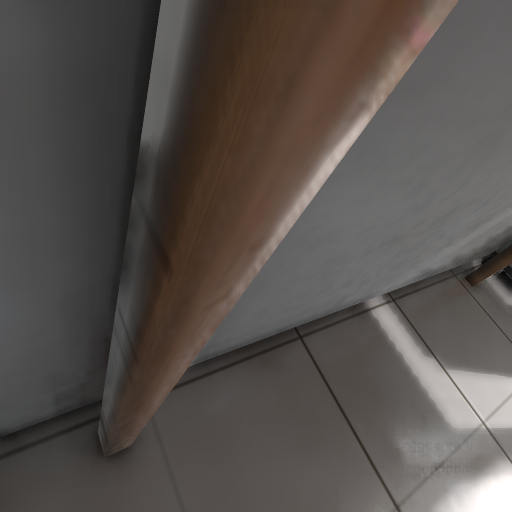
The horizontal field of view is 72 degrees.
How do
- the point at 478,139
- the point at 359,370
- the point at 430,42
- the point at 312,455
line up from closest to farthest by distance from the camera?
1. the point at 430,42
2. the point at 478,139
3. the point at 312,455
4. the point at 359,370

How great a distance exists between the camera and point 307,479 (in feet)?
1.681

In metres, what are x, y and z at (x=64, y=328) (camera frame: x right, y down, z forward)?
(-0.151, 0.057, 0.275)

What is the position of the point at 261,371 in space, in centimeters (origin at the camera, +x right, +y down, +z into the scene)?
(0.9, 19.5, 58.8)

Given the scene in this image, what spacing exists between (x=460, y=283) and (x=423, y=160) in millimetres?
798

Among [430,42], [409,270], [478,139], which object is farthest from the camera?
[409,270]

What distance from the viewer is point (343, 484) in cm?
52.8

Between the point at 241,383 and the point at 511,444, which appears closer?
the point at 241,383

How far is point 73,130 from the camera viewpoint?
0.147 m

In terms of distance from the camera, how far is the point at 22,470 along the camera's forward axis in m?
0.399

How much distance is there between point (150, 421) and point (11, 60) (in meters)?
0.470

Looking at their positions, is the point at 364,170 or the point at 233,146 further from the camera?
the point at 364,170

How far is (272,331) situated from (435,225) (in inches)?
12.43

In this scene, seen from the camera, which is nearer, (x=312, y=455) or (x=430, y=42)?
(x=430, y=42)

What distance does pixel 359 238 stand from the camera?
0.426 m

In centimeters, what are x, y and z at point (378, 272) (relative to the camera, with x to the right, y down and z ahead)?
(21.8, 2.9, 62.2)

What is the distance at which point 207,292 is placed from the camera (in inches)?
6.05

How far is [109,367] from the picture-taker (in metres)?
0.280

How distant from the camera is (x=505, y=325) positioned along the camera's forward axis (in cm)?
94.8

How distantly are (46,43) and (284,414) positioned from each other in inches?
22.04

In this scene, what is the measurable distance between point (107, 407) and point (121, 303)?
184mm

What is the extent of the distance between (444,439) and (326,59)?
76.5 centimetres

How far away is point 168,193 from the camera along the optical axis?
0.380ft
